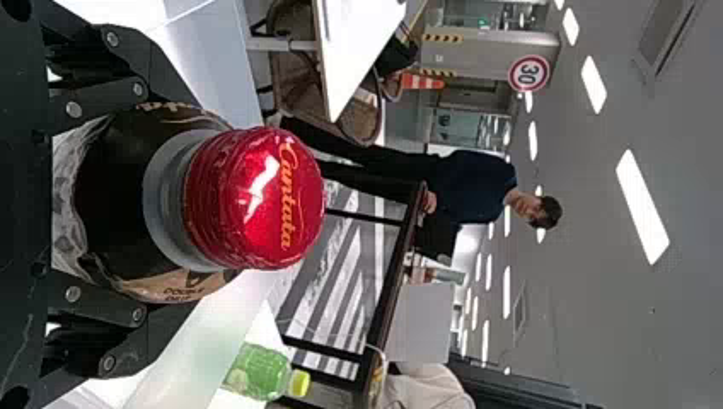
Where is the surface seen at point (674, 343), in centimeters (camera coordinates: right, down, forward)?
(216.9, 97.6, 253.9)

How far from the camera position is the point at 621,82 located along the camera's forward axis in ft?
12.29

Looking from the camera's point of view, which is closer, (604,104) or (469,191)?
(469,191)

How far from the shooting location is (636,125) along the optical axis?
3366 mm

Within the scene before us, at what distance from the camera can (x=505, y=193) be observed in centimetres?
211.7

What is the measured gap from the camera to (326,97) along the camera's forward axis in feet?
3.67

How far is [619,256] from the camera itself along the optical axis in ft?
10.94

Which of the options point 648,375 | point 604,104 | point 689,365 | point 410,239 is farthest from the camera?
point 604,104

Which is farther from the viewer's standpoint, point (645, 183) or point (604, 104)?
point (604, 104)

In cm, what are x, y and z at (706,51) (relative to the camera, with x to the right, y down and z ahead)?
(248.4, -109.3, 264.3)

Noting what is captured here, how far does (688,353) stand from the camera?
7.916 feet

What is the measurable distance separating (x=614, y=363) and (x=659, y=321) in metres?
0.68

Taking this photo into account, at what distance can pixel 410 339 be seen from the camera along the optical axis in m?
1.41

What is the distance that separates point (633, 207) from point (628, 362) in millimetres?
1313

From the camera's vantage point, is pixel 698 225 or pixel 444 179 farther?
pixel 698 225

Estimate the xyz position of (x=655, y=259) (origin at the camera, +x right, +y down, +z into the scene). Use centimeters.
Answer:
(228.7, 44.3, 284.6)

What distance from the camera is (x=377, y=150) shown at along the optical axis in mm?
2187

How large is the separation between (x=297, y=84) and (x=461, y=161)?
3.390 ft

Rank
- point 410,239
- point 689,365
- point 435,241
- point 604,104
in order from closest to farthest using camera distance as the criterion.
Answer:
point 410,239
point 435,241
point 689,365
point 604,104

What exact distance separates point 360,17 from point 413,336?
1.18 meters

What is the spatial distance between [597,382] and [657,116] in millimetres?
2428

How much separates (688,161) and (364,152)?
239.9cm

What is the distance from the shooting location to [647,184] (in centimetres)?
308.6
